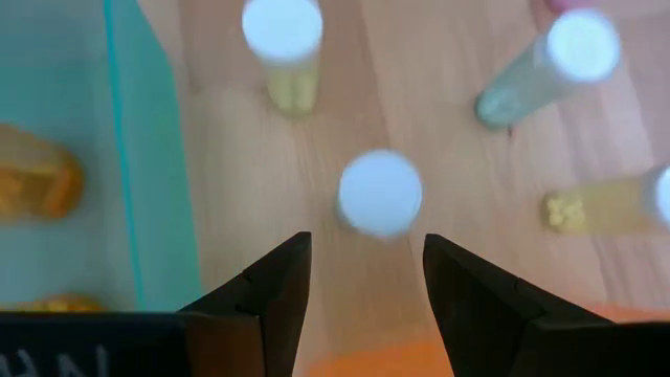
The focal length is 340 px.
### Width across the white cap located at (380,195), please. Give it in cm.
2.5 centimetres

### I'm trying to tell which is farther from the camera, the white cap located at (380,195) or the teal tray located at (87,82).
the teal tray

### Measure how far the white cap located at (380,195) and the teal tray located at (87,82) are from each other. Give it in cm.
15.8 centimetres

